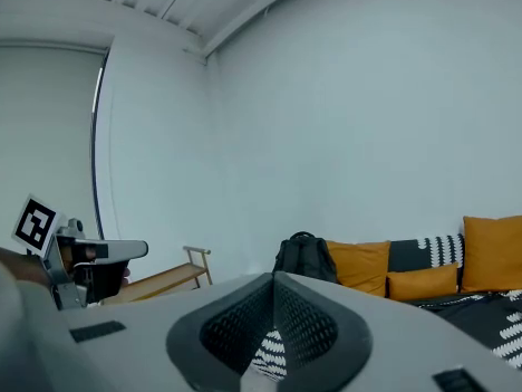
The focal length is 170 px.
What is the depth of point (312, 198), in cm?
107.4
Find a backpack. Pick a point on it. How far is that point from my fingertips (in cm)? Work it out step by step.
Where the fingertips would meet: pixel (266, 274), depth ~ 10.7 cm
Backpack: pixel (301, 257), depth ~ 82.9 cm
Ahead = object depth - fingertip depth = 82.9 - 10.7 = 72.2 cm
Right of the fingertips ~ 13.3 cm
Down from the fingertips ~ 26.5 cm
Total distance = sqrt(ahead**2 + right**2 + down**2) = sqrt(72.2**2 + 13.3**2 + 26.5**2) = 78.1 cm
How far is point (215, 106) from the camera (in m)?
1.399
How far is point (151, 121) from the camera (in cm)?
100.3
